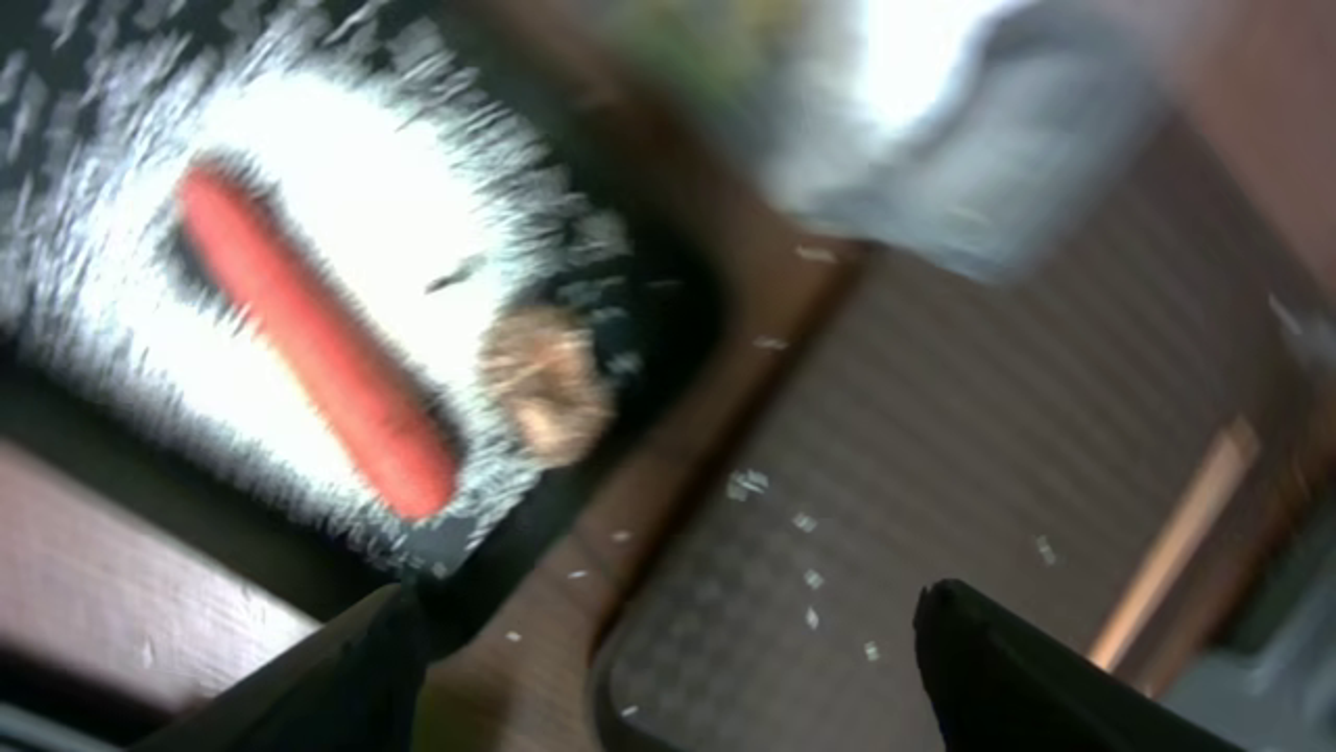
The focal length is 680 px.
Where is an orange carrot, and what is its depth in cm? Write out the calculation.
Pixel: (360, 389)
Edges: (190, 171), (444, 505)
Apparent size = √((444 − 190)² + (505 − 171)²) = 420 px
True size ≈ 13.9 cm
Depth = focal length × true size ÷ apparent size = 680 × 13.9 ÷ 420 = 22.5 cm
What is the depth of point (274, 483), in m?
0.251
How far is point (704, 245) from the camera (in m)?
0.286
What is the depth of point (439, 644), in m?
0.272
